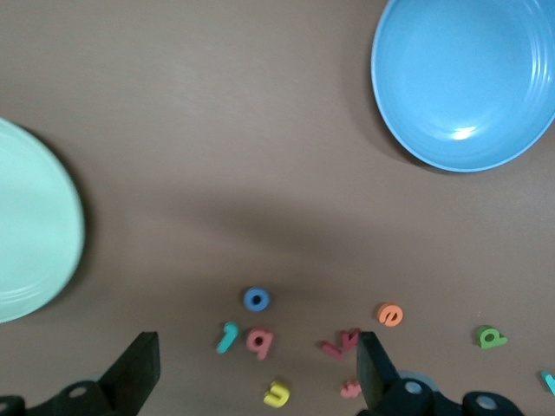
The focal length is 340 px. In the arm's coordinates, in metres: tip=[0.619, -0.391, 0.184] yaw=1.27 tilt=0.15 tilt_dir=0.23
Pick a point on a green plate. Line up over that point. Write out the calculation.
Green plate: pixel (26, 234)
Going straight down, the gripper lands at: (255, 232)
Gap right in the image: about -0.219 m
Gap up in the image: about 0.011 m
Image right, in the arm's axes = (cos(yaw), sin(yaw)) = (cos(1.27), sin(1.27)) = (0.296, 0.955)
Image up, in the arm's axes = (-sin(yaw), cos(yaw)) = (-0.955, 0.296)
Move = gap right * image right + gap up * image up = -0.219 * (0.296, 0.955) + 0.011 * (-0.955, 0.296) = (-0.075, -0.206) m
Target = tip + move = (0.619, -0.391) + (-0.075, -0.206) = (0.544, -0.597) m
Distance to move = sqrt((-0.075)^2 + (-0.206)^2) = 0.219 m
Lined up before the move (within 0.02 m)? 0.219 >= 0.02, so no
